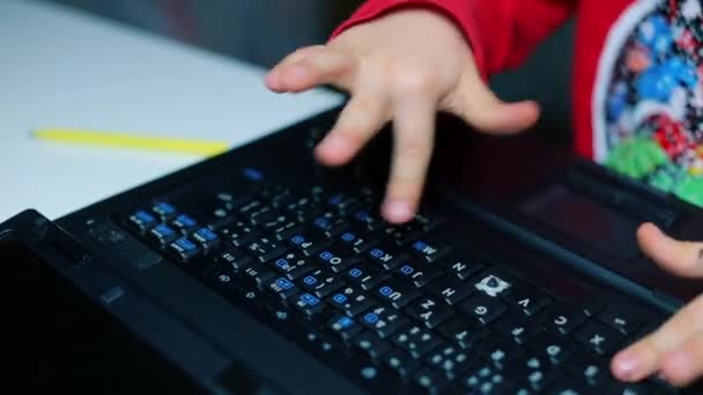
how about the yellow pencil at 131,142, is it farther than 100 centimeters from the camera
no
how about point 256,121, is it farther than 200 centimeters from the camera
no
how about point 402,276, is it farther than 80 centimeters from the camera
no
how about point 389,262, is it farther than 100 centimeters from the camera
no
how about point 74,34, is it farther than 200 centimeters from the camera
no
